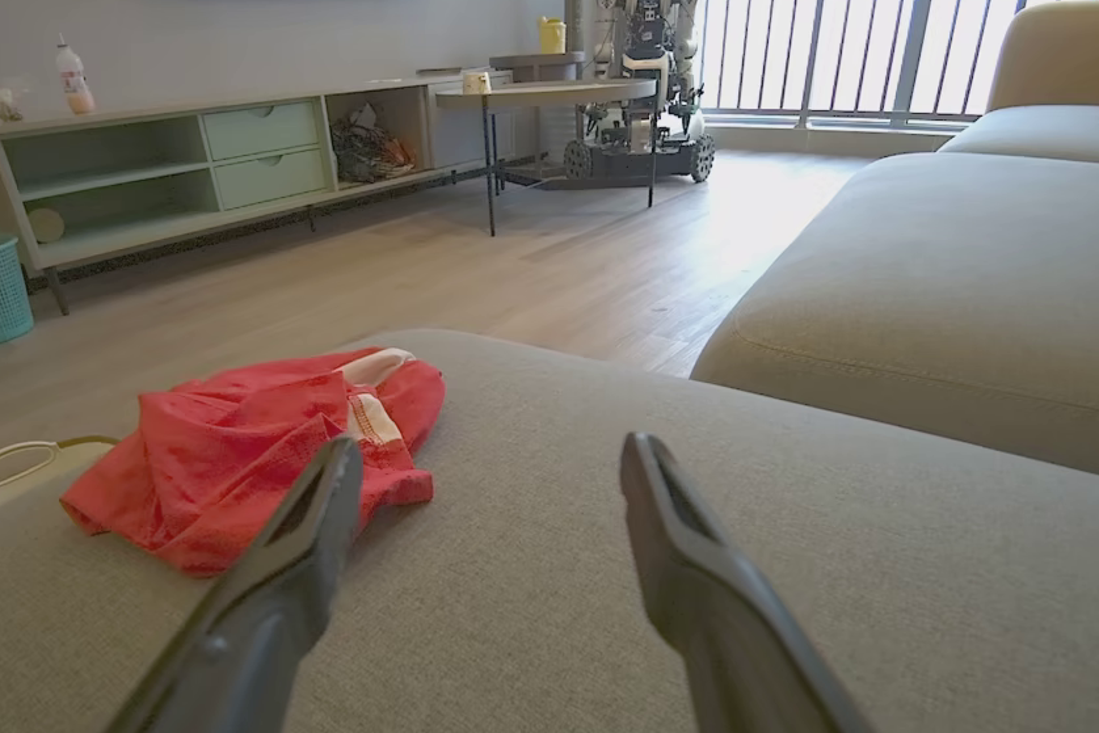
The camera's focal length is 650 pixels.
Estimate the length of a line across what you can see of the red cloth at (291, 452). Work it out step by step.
Real size: about 20.5 cm
Edge pixels: (70, 514), (438, 412)
Apparent size = sqrt((438 - 70)^2 + (514 - 412)^2) = 382 px
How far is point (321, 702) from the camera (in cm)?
23.9
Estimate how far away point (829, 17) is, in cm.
336.3
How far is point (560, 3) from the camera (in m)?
3.488
